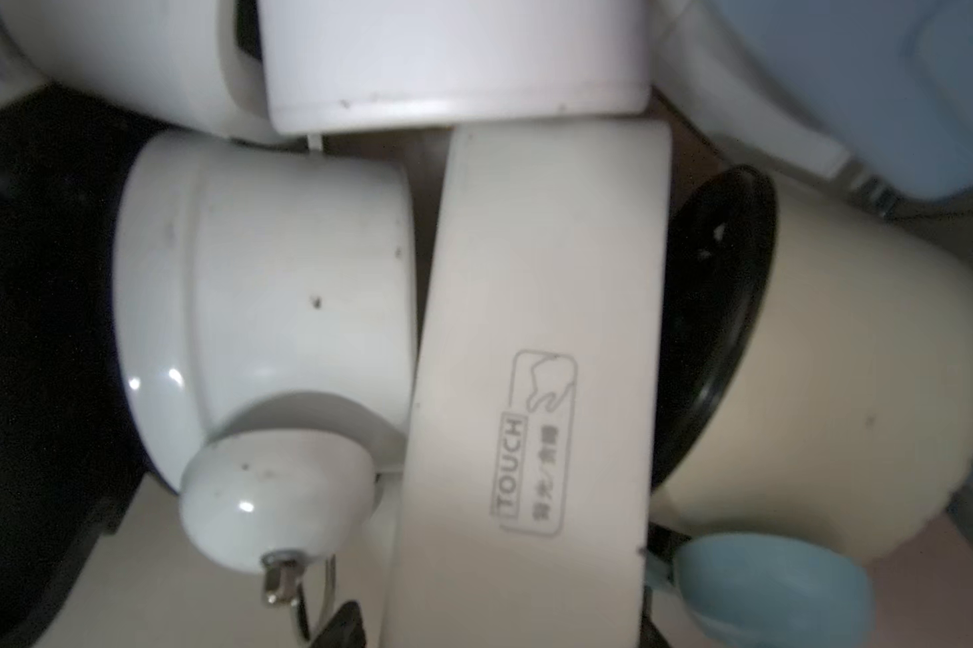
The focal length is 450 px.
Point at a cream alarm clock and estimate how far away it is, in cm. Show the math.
Pixel: (541, 283)
Opposite edges: (408, 438), (650, 456)
Apparent size = √((650 - 408)² + (456 - 438)²) = 243 px
True size ≈ 4.4 cm
Depth = focal length × true size / apparent size = 450 × 4.4 / 243 = 8.1 cm
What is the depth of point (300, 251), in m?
0.082
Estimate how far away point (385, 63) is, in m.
0.066
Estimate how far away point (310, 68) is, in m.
0.068
